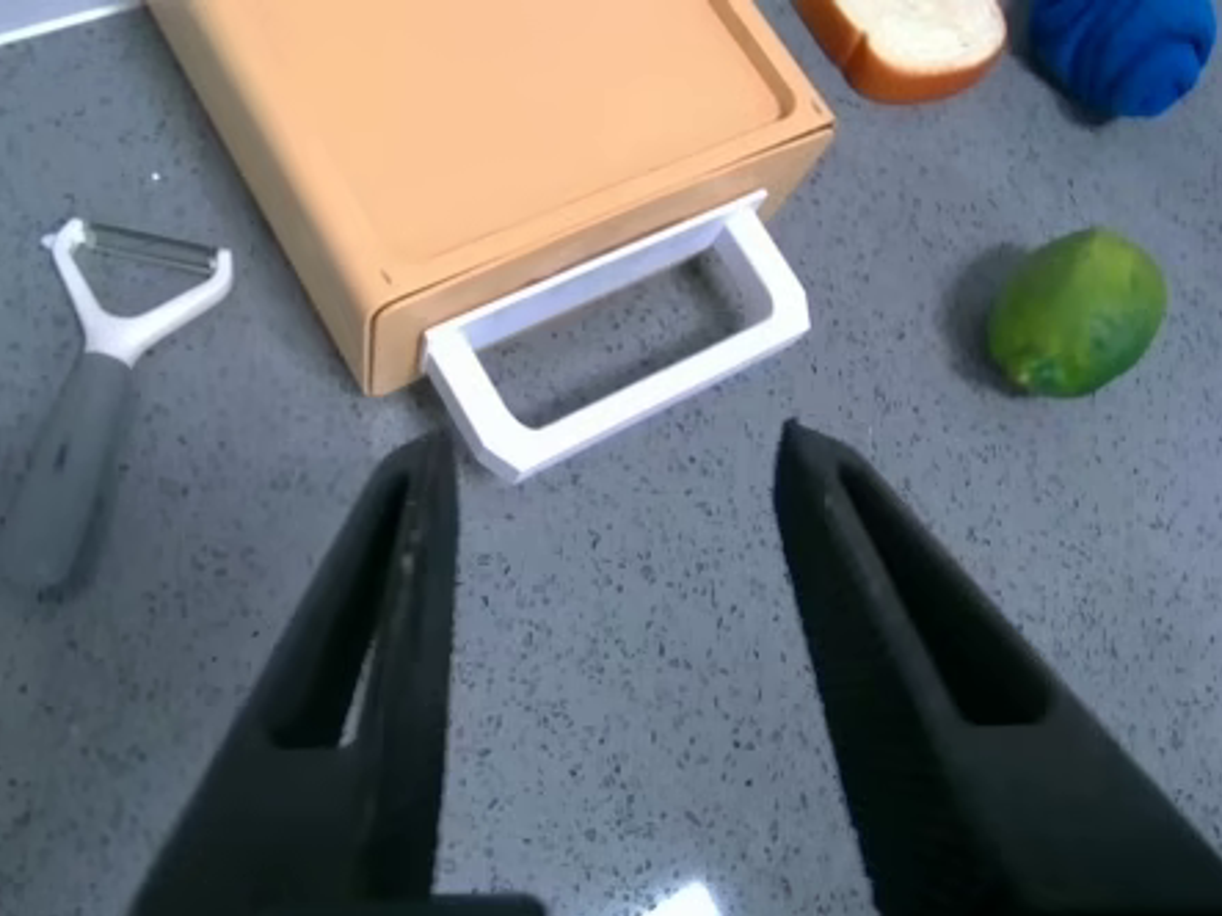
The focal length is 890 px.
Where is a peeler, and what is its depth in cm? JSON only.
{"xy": [78, 440], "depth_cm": 30.0}
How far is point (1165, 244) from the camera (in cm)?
45.7
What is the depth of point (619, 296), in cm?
37.9
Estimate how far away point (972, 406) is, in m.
0.401
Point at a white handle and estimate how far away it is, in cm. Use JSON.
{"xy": [514, 445], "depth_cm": 30.5}
